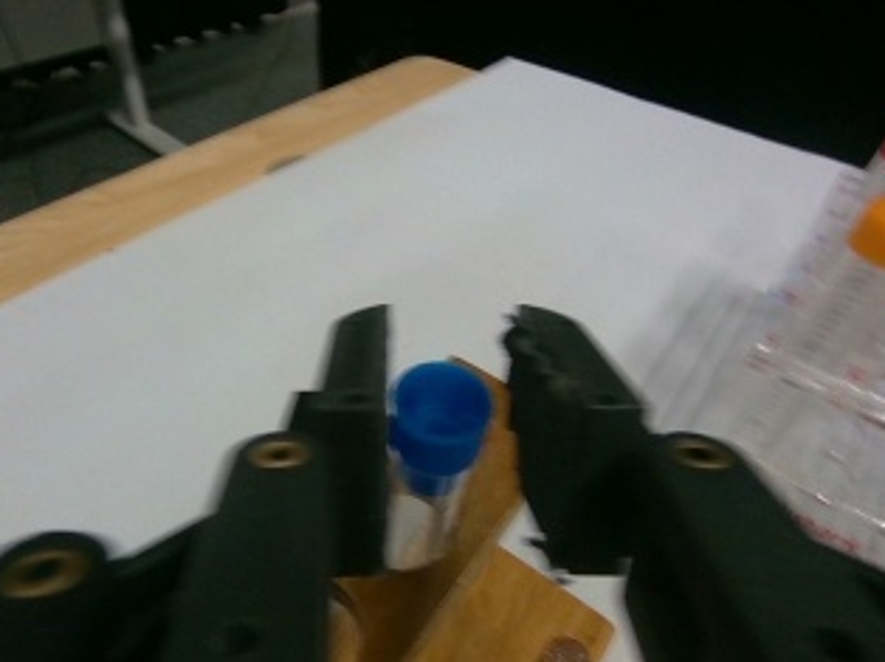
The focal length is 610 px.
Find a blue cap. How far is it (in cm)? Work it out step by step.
Pixel: (441, 395)
Opposite edges: (413, 490), (455, 364)
Size in pixels = √((455 − 413)² + (490 − 364)²) = 133 px
Actual size ≈ 1.9 cm
Depth = focal length × actual size / size in pixels = 610 × 1.9 / 133 = 8.7 cm
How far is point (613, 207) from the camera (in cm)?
37.4
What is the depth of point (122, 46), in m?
1.50
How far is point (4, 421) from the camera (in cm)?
23.8
